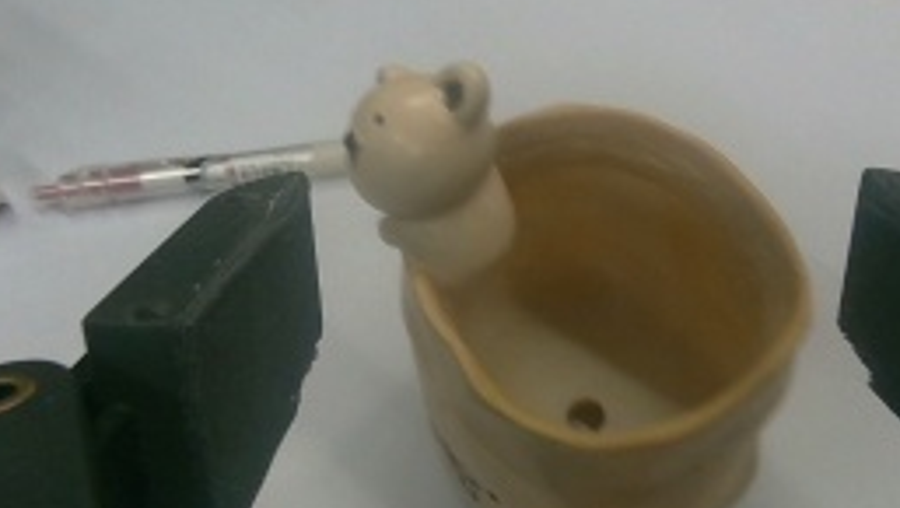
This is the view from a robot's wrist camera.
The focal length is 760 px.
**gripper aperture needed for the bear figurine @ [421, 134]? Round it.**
About 2cm

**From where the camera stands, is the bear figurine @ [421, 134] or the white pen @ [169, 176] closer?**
The bear figurine

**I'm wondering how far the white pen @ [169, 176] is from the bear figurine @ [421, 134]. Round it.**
About 17cm

